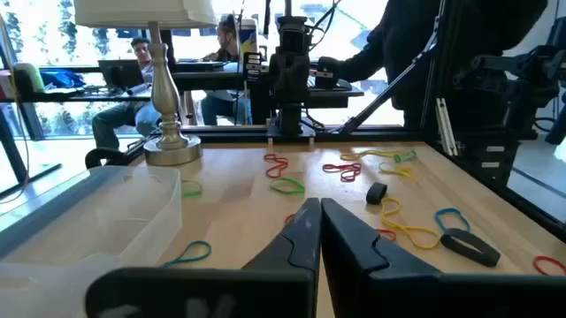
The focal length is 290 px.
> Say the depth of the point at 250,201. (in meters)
approx. 0.468 meters
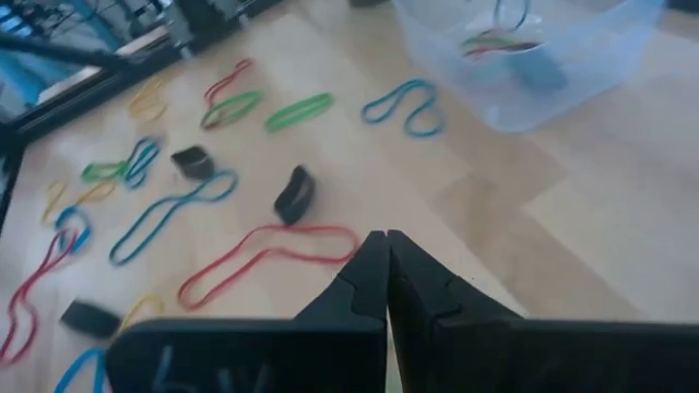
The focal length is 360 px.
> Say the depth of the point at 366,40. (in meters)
approx. 0.445 meters
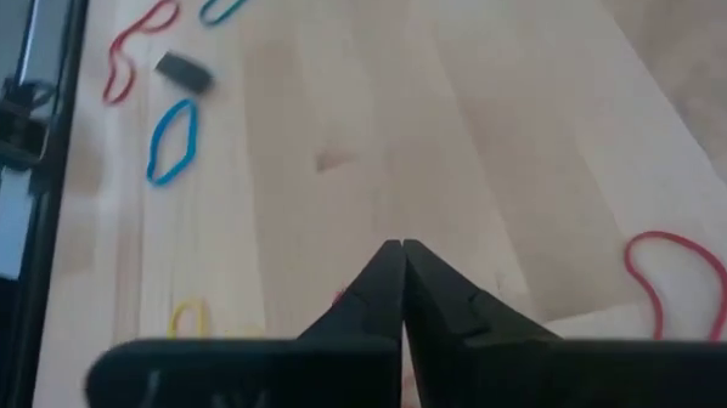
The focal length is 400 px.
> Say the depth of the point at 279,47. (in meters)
approx. 0.296 meters
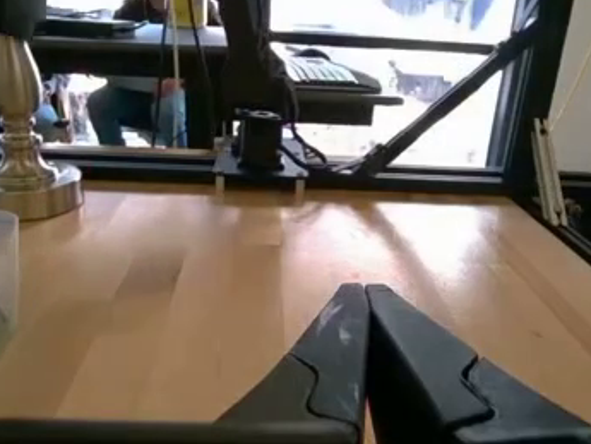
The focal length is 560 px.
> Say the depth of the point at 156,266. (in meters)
approx. 0.518 meters
